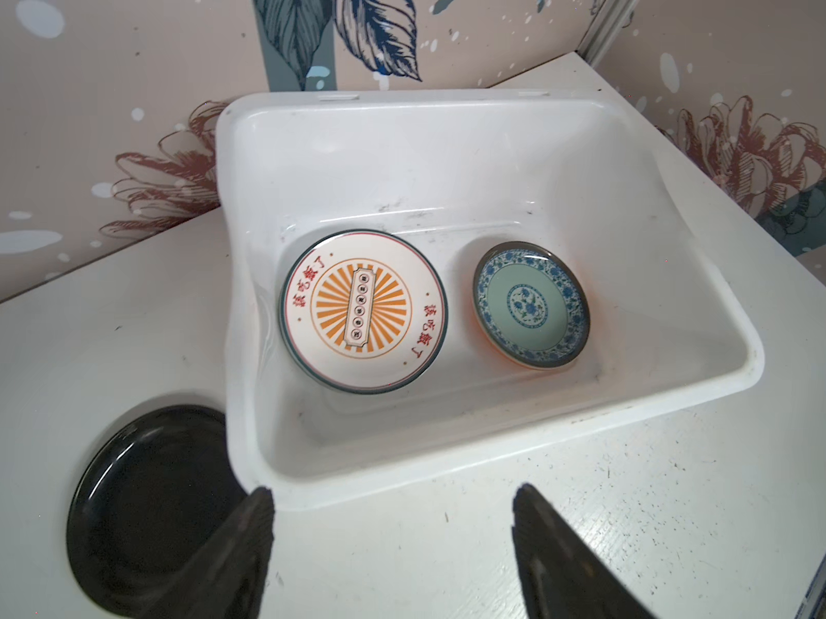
Q: Considering only the image, should the glossy round black plate seen at column 151, row 509 be slid left or right to align with the gripper?
A: right
Q: What direction should the gripper shift laterally to get farther from the white rectangular plastic tub seen at column 489, row 436?
A: left
